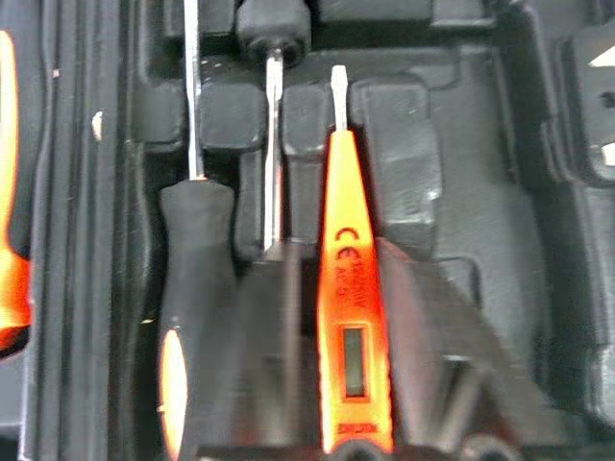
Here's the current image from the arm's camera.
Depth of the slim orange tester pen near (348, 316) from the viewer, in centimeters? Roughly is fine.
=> approx. 9 centimeters
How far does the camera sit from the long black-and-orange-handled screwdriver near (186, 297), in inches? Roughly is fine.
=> approx. 4 inches
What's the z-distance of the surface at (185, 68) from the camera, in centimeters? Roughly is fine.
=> approx. 12 centimeters
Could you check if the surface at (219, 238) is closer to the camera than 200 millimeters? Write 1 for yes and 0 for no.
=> 1
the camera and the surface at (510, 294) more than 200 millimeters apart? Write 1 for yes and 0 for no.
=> 0
